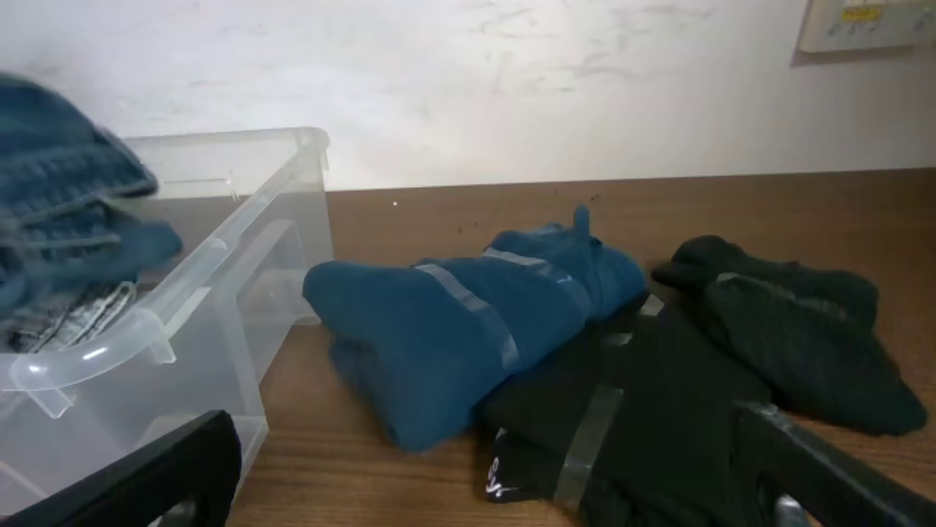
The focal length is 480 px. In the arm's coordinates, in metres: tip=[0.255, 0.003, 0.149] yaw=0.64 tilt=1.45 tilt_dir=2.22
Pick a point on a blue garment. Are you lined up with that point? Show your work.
Blue garment: at (443, 324)
Going straight down, the gripper lands: below the image
Error right in the image ≈ -0.018 m
Error up in the image ≈ 0.145 m
Image right, in the arm's axes = (cos(yaw), sin(yaw)) = (cos(0.64), sin(0.64)) = (0.802, 0.597)
Image up, in the arm's axes = (-sin(yaw), cos(yaw)) = (-0.597, 0.802)
Move = error right × image right + error up × image up = -0.018 × (0.802, 0.597) + 0.145 × (-0.597, 0.802) = (-0.101, 0.106) m
Target = tip + move = (0.255, 0.003) + (-0.101, 0.106) = (0.154, 0.109) m
Distance to move = √((-0.101)² + 0.106²) = 0.146 m
Lined up (within 0.02 m)? 0.146 ≥ 0.02, so no
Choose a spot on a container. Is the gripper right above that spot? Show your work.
Container: at (98, 395)
Going straight down, the gripper lands: below the image
Error right in the image ≈ -0.147 m
Error up in the image ≈ 0.066 m
Image right, in the arm's axes = (cos(yaw), sin(yaw)) = (cos(0.64), sin(0.64)) = (0.802, 0.597)
Image up, in the arm's axes = (-sin(yaw), cos(yaw)) = (-0.597, 0.802)
Move = error right × image right + error up × image up = -0.147 × (0.802, 0.597) + 0.066 × (-0.597, 0.802) = (-0.157, -0.035) m
Target = tip + move = (0.255, 0.003) + (-0.157, -0.035) = (0.098, -0.032) m
Distance to move = √((-0.157)² + (-0.035)²) = 0.161 m
Lined up (within 0.02 m)? 0.161 ≥ 0.02, so no
